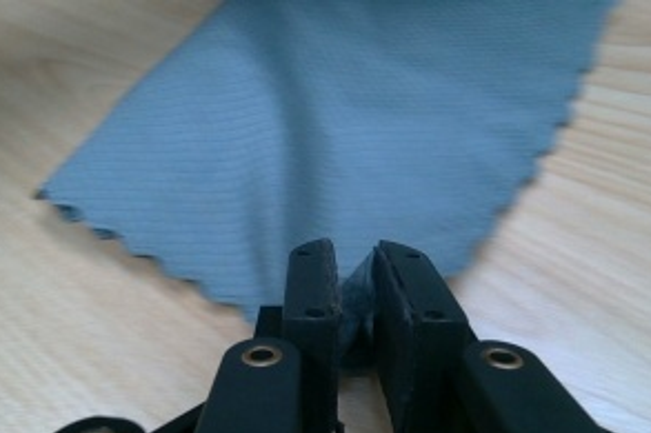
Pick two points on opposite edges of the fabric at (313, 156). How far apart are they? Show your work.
Physical span ≈ 13.9 cm
Edge pixels: (72, 156), (536, 156)
Span in the image = 536 − 72 = 464 px
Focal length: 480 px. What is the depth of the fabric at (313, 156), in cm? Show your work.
Distance from the camera = focal length × physical span ÷ span in the image = 480 × 13.9 ÷ 464 = 14.4 cm
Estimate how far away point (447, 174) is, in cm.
14.0
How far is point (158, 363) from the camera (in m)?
0.118
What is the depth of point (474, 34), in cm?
17.1
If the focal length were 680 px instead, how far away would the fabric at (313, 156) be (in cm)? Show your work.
Distance from the camera = focal length × physical span ÷ span in the image = 680 × 13.9 ÷ 464 = 20.4 cm
